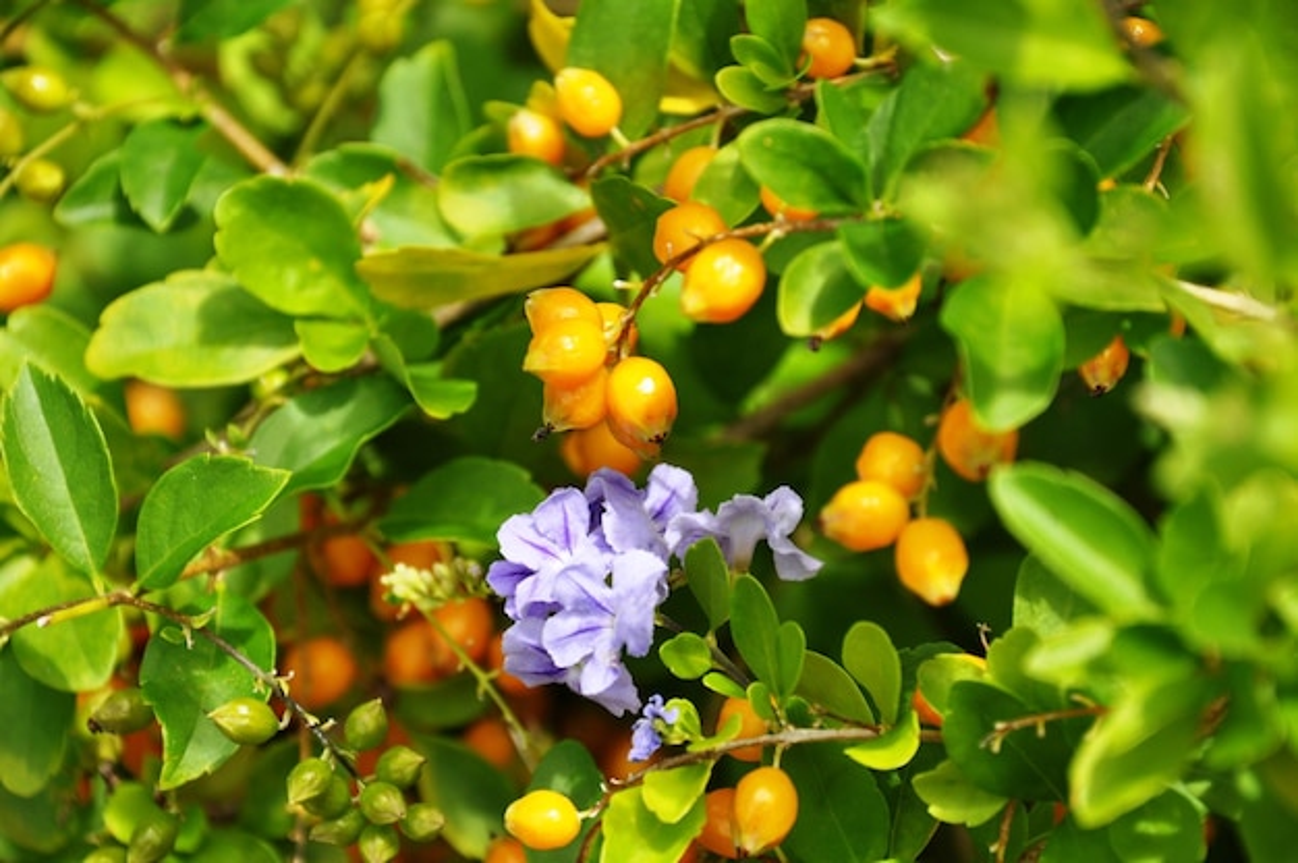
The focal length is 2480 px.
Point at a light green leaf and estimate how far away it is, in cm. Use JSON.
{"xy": [191, 335], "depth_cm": 30.3}
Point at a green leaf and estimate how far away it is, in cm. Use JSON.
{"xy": [465, 272], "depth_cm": 28.5}
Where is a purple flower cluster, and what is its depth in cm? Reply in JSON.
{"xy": [616, 573], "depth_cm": 26.1}
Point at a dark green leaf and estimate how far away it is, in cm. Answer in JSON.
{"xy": [198, 511], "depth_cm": 27.1}
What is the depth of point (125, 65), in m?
0.36
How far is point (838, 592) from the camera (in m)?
0.33
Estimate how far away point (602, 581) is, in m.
0.26
